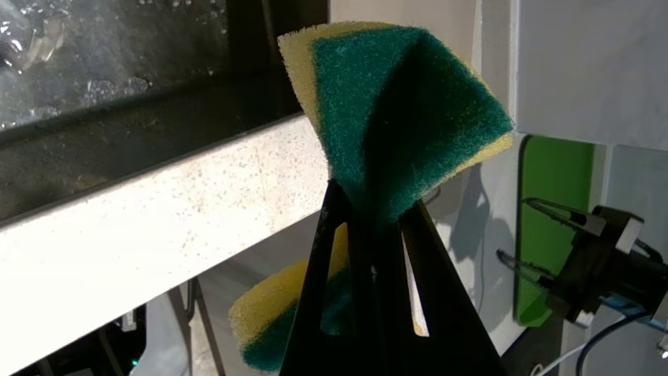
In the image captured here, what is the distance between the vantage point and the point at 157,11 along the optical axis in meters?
0.555

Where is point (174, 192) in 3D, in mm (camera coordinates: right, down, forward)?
(-124, 4, 378)

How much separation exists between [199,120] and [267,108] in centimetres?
6.7

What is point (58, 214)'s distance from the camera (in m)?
0.322

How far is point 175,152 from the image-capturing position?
0.393 metres

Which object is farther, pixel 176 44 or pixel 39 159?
pixel 176 44

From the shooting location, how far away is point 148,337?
106.8cm

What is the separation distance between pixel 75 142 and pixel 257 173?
17.3 cm

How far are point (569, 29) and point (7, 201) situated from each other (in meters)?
0.596

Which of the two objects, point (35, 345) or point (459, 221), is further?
point (459, 221)

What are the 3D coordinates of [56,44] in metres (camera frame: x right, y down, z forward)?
(-0.278, -0.143, 0.490)

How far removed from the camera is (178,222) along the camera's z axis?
38.5 centimetres

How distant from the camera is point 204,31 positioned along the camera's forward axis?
23.39 inches

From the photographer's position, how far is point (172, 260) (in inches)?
15.26

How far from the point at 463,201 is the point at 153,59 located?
45.2cm

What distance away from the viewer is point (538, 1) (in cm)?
59.6

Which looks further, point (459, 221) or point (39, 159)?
point (459, 221)
